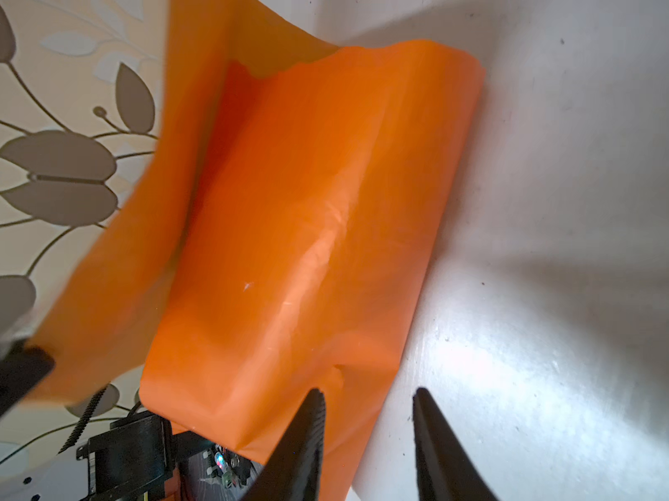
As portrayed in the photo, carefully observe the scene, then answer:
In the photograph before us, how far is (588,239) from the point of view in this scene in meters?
0.095

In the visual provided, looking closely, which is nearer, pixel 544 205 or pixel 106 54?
pixel 544 205

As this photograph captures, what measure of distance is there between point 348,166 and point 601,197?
94mm

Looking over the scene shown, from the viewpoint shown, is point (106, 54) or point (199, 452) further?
point (106, 54)

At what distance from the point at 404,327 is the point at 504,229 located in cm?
7.3

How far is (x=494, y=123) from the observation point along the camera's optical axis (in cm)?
11.9

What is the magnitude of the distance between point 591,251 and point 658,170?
0.031m

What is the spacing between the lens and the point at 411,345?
0.545 ft

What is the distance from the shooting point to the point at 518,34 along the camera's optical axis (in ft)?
0.358

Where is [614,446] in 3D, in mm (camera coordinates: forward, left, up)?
(92, -103, -68)

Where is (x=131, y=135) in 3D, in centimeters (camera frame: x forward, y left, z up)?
(58.6, 38.3, 20.6)

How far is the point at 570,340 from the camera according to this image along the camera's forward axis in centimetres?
10.2

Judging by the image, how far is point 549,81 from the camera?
10.1 cm

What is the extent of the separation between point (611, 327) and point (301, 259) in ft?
0.392

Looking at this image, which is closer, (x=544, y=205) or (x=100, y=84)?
(x=544, y=205)

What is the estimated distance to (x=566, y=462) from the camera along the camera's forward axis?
105mm

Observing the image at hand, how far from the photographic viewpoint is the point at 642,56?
3.15 inches
